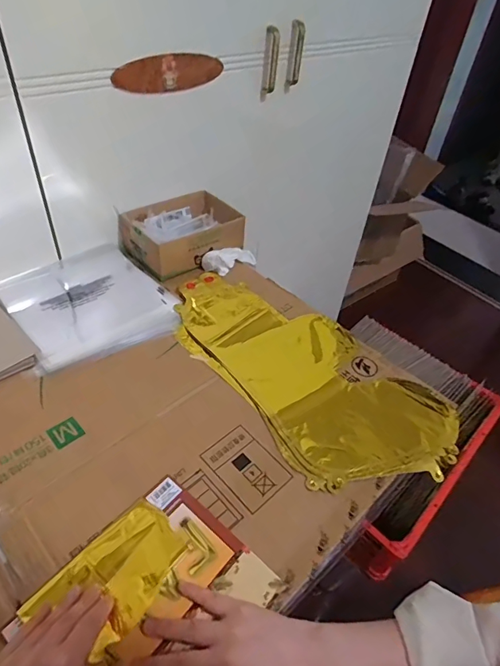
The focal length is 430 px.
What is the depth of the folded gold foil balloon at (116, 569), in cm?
39.2
